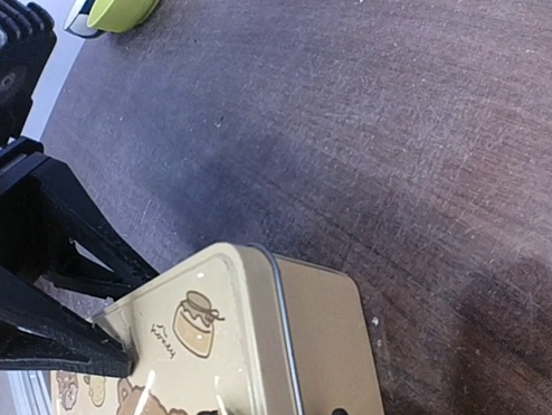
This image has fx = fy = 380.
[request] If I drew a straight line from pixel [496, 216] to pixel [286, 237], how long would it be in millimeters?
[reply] The actual distance between pixel [496, 216] and pixel [286, 237] is close to 91 mm.
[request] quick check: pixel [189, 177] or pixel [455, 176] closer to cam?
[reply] Comparing pixel [189, 177] with pixel [455, 176], the nearer to the camera is pixel [455, 176].
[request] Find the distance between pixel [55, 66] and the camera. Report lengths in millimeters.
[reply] Pixel [55, 66] appears at a camera distance of 579 mm.
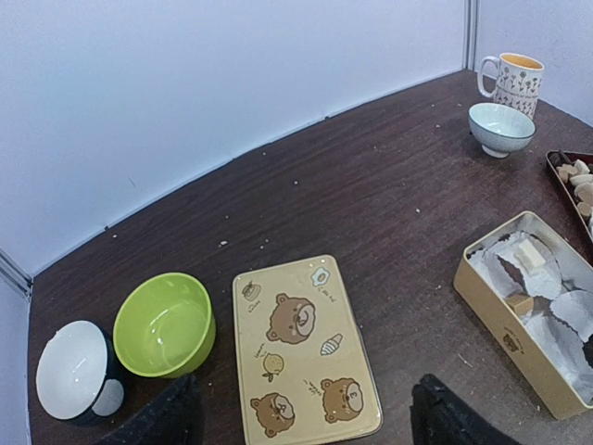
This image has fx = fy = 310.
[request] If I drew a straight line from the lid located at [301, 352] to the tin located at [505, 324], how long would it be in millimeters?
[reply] The actual distance between the lid located at [301, 352] and the tin located at [505, 324] is close to 186 mm.
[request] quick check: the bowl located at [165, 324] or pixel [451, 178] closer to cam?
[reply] Comparing the bowl located at [165, 324] with pixel [451, 178], the nearer to the camera is the bowl located at [165, 324].
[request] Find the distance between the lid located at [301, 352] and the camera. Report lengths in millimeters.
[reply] The lid located at [301, 352] appears at a camera distance of 270 mm.
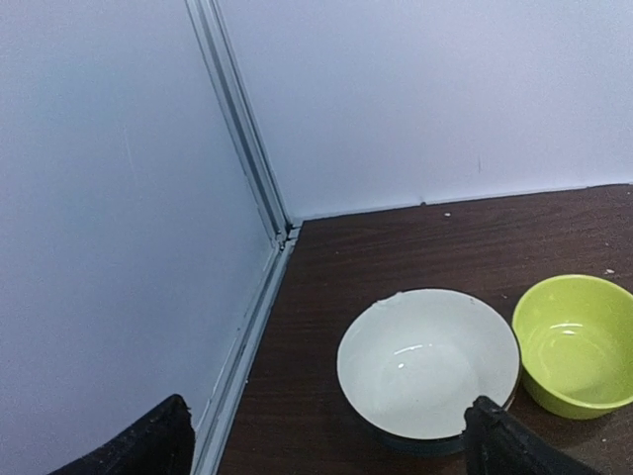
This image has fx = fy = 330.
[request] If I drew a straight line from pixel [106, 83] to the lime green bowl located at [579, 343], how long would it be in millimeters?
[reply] The actual distance between pixel [106, 83] and the lime green bowl located at [579, 343] is close to 435 mm.
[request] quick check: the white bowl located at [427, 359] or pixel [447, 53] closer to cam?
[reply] Comparing the white bowl located at [427, 359] with pixel [447, 53], the nearer to the camera is the white bowl located at [427, 359].
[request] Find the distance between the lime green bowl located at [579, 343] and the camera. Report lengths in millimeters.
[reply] The lime green bowl located at [579, 343] appears at a camera distance of 200 mm.
